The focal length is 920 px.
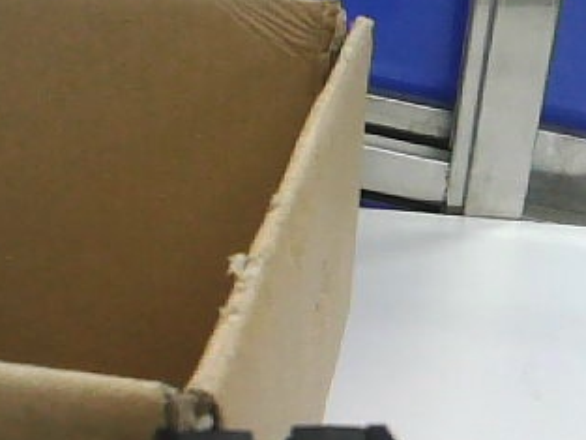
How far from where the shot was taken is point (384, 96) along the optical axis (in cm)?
78.8

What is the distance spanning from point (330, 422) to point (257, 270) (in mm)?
372

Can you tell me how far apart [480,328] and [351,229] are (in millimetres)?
267

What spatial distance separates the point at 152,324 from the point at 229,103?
0.12m

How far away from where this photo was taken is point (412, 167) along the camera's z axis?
0.78 metres

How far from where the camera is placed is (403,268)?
2.289 feet

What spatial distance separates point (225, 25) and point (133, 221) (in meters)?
0.10

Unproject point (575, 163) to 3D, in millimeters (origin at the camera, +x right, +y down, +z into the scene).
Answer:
(240, -48, 798)

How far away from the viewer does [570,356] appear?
612 millimetres

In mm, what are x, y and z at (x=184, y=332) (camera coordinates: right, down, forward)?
(-54, 56, 457)

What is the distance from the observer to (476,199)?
0.78 m

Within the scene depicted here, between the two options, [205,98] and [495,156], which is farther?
[495,156]

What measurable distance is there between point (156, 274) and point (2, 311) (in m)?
0.08

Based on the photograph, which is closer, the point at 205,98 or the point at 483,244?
the point at 205,98

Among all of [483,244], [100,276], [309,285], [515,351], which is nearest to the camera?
[309,285]

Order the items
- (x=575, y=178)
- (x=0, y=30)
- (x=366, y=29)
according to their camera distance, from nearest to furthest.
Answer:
1. (x=366, y=29)
2. (x=0, y=30)
3. (x=575, y=178)

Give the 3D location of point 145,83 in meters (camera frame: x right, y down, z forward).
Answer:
(-0.065, -0.060, 0.405)

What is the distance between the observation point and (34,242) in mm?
443

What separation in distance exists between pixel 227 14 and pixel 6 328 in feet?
0.66

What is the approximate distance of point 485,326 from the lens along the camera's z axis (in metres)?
0.64

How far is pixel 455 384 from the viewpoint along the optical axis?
580 millimetres

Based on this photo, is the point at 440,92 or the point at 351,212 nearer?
the point at 351,212

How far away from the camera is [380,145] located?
0.78 m
